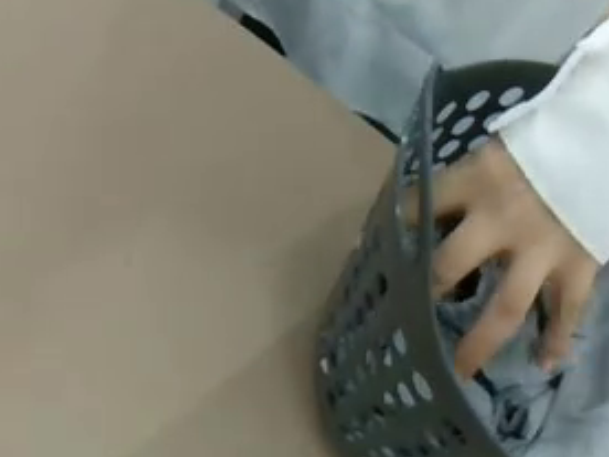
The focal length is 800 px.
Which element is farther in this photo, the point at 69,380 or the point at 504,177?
the point at 69,380

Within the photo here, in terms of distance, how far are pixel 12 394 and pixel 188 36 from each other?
0.952 feet

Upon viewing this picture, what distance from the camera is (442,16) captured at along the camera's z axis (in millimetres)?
632

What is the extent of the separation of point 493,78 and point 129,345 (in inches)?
10.19

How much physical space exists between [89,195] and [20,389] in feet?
0.438

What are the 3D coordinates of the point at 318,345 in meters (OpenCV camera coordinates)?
(0.009, 0.074, 0.507)

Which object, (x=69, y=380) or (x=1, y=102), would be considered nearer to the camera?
(x=69, y=380)

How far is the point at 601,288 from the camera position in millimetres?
455

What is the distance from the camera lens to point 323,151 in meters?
0.569

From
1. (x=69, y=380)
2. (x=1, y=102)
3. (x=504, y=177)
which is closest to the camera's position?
(x=504, y=177)

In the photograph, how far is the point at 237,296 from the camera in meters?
0.502

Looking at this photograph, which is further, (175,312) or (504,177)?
(175,312)

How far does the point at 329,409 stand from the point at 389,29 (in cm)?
34.3

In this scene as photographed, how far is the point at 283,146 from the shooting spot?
0.561 m

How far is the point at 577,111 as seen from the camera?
14.96 inches

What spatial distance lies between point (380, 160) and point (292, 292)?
0.129 meters

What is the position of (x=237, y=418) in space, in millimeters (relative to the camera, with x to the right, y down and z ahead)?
(-40, 114, 469)

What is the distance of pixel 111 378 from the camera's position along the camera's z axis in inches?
17.94

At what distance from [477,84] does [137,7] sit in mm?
292

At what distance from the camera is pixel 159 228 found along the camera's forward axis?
50.6 cm

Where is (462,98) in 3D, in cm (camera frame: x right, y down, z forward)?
(8.0, -6.6, 39.7)

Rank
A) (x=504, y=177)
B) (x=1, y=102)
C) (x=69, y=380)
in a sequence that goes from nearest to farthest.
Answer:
1. (x=504, y=177)
2. (x=69, y=380)
3. (x=1, y=102)

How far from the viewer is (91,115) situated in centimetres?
52.4
